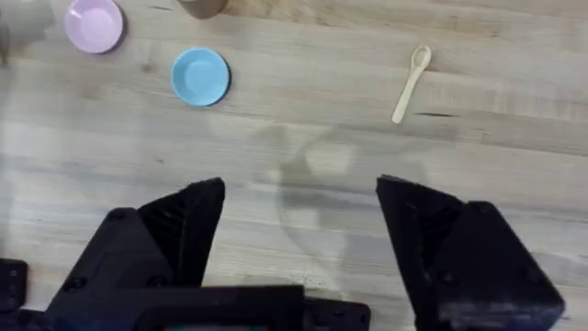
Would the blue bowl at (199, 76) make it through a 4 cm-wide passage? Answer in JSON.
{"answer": false}

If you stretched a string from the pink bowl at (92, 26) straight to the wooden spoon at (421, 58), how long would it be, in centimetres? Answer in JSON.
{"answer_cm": 45.3}

